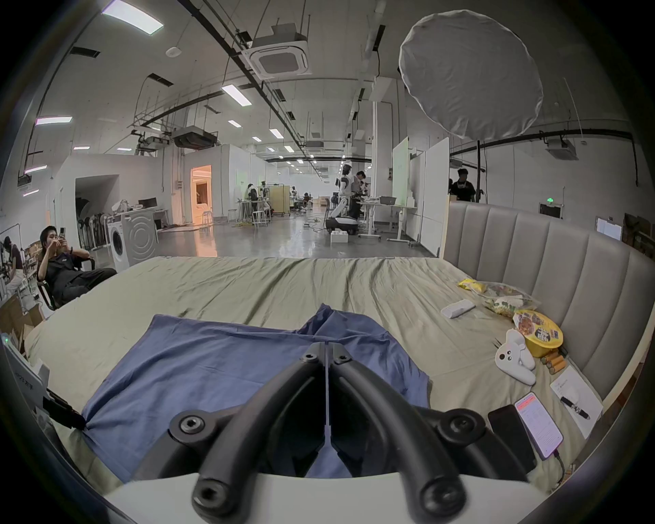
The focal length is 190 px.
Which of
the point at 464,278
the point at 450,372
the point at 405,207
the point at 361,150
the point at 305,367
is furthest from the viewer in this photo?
the point at 361,150

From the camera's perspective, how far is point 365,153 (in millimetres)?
6508

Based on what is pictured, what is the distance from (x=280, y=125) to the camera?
19.827ft

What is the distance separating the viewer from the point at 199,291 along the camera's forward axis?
0.61 metres

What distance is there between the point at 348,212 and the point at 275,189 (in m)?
3.58

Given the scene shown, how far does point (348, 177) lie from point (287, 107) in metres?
4.80

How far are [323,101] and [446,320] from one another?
7616 millimetres

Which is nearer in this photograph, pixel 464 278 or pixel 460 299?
pixel 460 299

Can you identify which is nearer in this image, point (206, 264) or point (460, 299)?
point (460, 299)

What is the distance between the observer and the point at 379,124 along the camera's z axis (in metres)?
4.85

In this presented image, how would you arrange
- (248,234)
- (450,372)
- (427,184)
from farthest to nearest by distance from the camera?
(248,234) > (427,184) > (450,372)

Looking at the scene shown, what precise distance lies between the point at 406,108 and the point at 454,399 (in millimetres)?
7667

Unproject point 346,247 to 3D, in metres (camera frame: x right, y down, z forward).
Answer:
(0.328, -0.253, 3.301)

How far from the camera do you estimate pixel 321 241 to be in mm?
3734

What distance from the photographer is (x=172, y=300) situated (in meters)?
0.53

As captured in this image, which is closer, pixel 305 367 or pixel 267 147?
pixel 305 367

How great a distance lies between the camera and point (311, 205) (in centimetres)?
669.6

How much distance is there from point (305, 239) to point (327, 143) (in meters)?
5.17

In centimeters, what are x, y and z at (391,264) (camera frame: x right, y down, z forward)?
(31.9, 1.1, 94.1)

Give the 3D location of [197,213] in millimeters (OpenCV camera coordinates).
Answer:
(-5003, -1895, 6233)

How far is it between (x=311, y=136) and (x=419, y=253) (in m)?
6.61

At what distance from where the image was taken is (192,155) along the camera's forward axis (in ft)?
18.12

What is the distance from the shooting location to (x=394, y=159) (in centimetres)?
399.1
